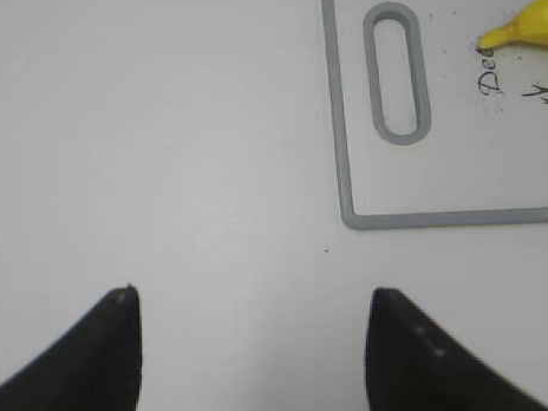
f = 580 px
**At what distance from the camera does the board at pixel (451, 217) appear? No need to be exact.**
Approx. 39 cm

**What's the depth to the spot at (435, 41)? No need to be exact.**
Approx. 42 cm

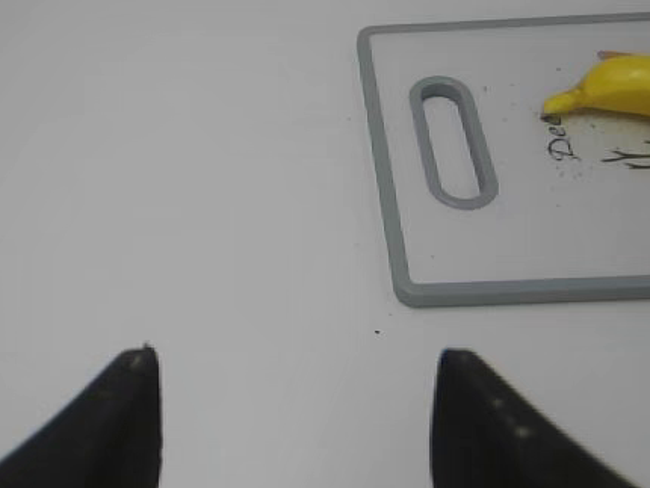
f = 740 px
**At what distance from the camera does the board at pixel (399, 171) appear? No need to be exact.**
Approx. 44 cm

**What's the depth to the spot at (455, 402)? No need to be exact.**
Approx. 11 cm

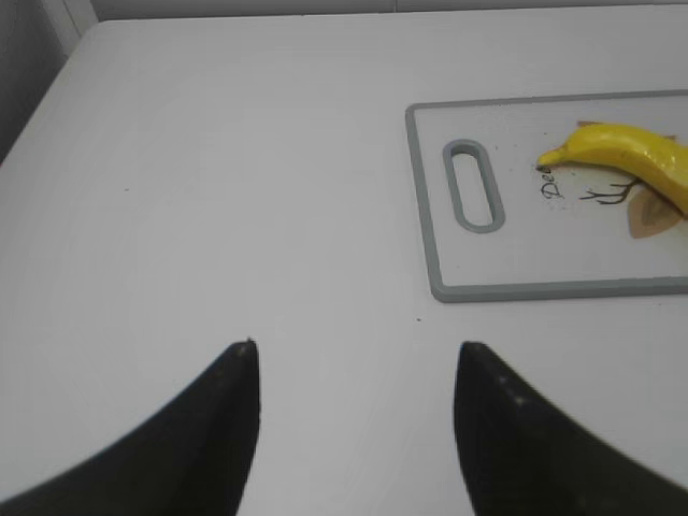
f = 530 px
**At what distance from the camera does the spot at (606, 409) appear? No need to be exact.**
Approx. 34 cm

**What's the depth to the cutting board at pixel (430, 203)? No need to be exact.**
Approx. 44 cm

